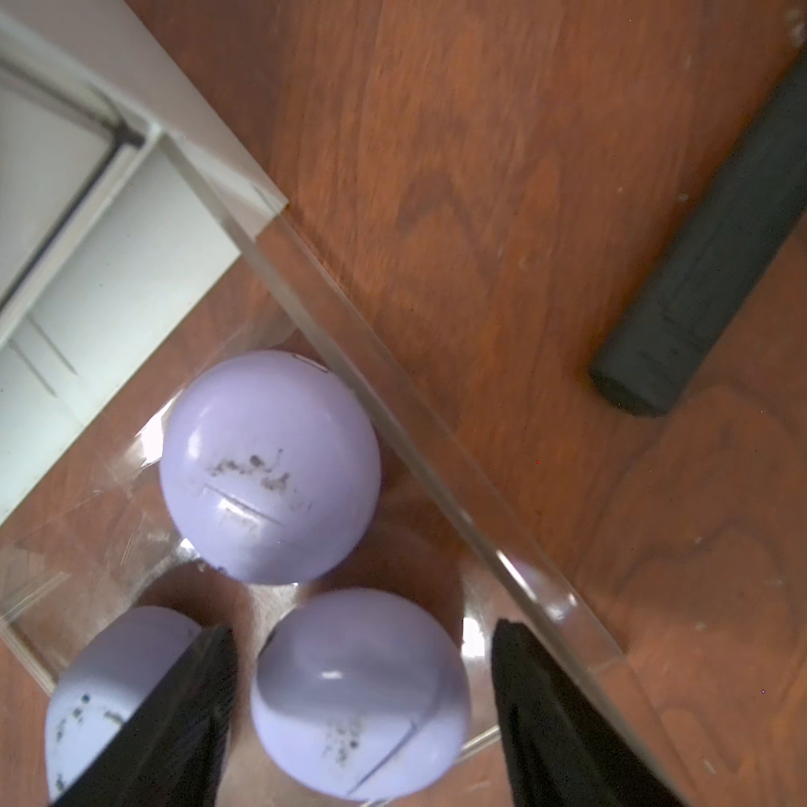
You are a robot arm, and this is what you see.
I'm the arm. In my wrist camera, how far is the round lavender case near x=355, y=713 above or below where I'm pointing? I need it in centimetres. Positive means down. 0.5
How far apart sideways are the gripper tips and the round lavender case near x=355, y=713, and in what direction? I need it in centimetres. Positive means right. -0.3
